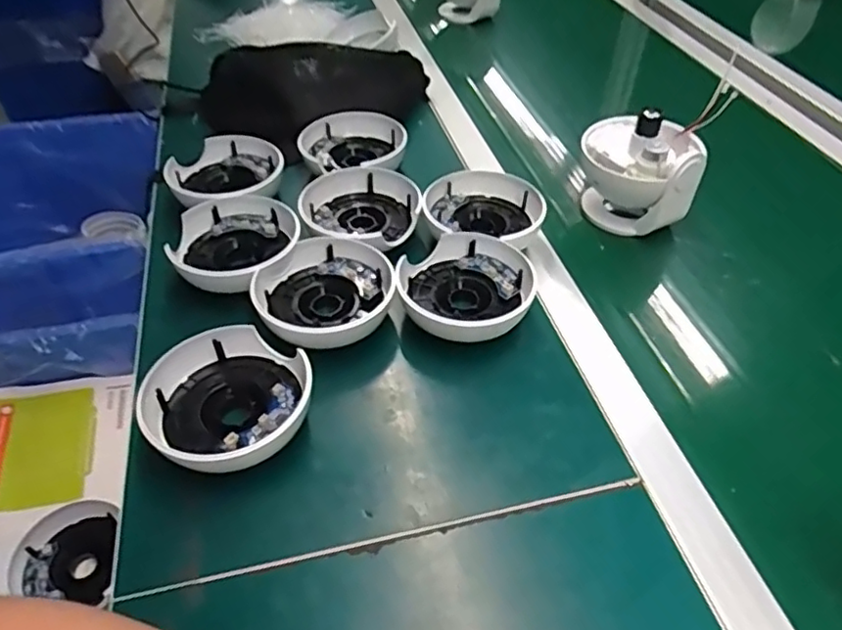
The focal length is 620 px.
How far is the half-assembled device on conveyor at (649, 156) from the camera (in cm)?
64.6
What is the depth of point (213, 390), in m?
0.429
